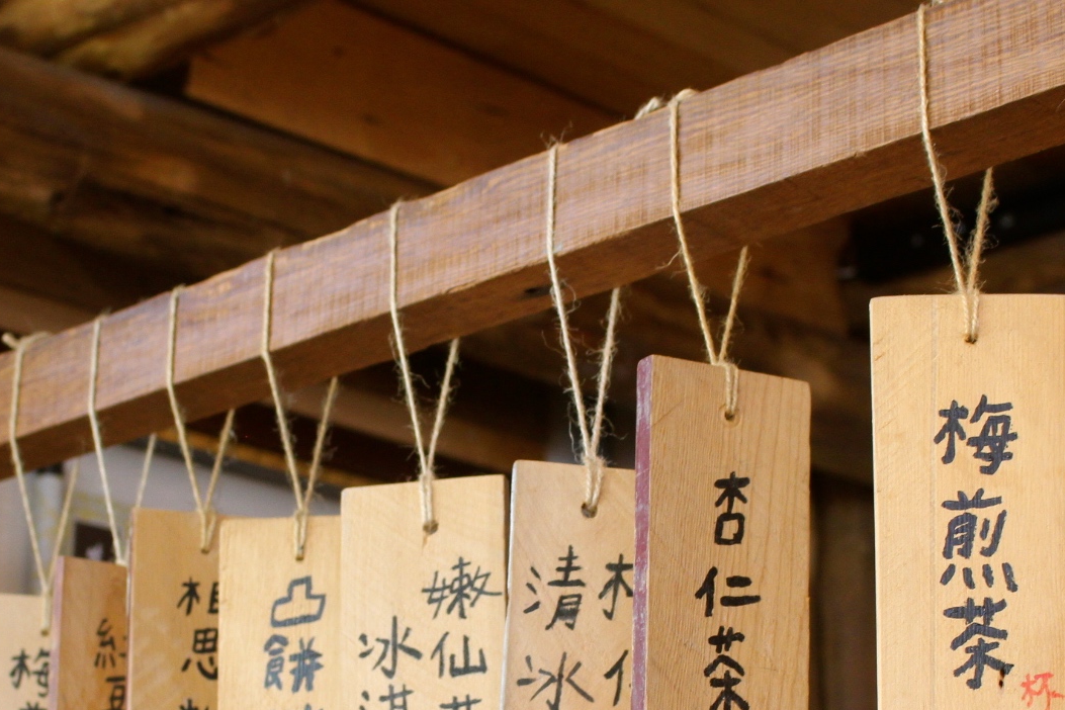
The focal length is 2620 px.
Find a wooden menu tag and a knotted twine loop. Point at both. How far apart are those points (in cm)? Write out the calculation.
Wooden menu tag: at (976, 579), depth ≈ 86.4 cm
Knotted twine loop: at (570, 358), depth ≈ 98.0 cm
Difference across the image ≈ 15.2 cm
Depth difference = 98.0 − 86.4 = 11.6 cm
Total distance = √(difference across the image² + depth difference²) = √(15.2² + 11.6²) = 19.1 cm
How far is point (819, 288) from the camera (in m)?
2.19
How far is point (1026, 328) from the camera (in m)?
0.88
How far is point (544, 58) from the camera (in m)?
1.93
